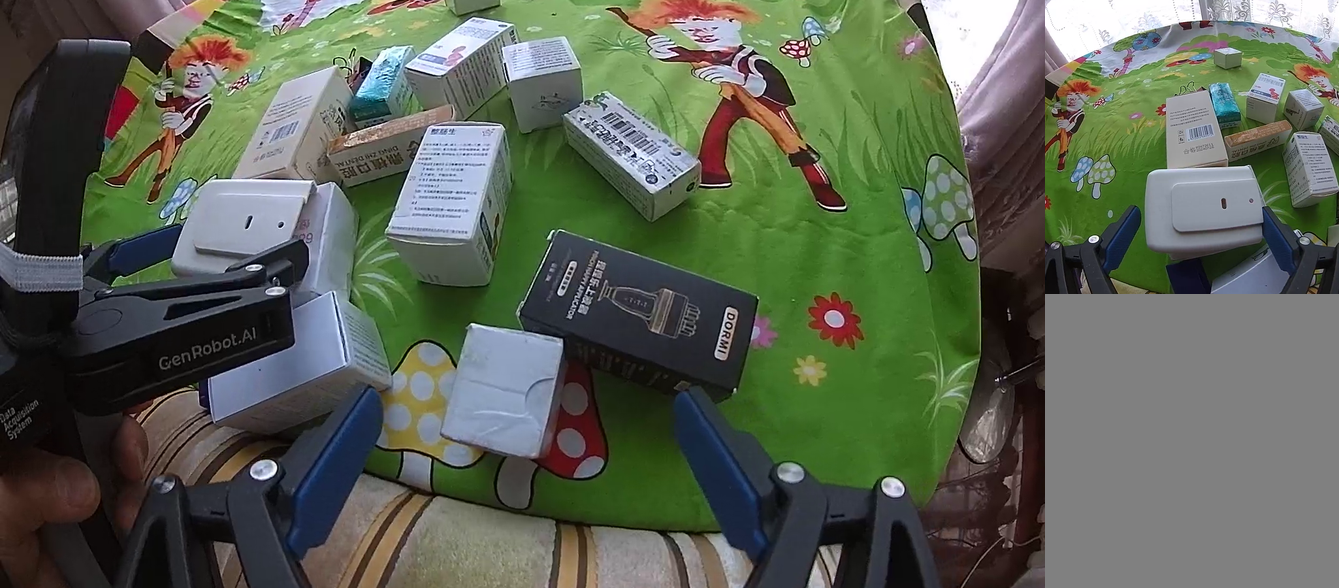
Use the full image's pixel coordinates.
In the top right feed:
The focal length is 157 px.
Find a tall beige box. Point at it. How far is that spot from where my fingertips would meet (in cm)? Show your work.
Where the fingertips would meet: pixel (1198, 203), depth ≈ 13.1 cm
Tall beige box: pixel (1191, 129), depth ≈ 14.3 cm
Forward = object depth − fingertip depth = 14.3 − 13.1 = 1.2 cm
Right of the fingertips ≈ -0.6 cm
Down from the fingertips ≈ -6.5 cm
Distance = √(forward² + right² + down²) = √(1.2² + (-0.6)² + (-6.5)²) = 6.6 cm
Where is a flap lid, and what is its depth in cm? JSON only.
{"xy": [1203, 206], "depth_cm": 10.1}
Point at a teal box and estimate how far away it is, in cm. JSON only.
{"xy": [1224, 104], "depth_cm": 18.6}
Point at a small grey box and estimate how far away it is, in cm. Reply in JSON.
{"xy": [1227, 58], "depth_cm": 25.1}
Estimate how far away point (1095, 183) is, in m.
0.188
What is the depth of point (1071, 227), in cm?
16.1
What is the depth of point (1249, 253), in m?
0.129
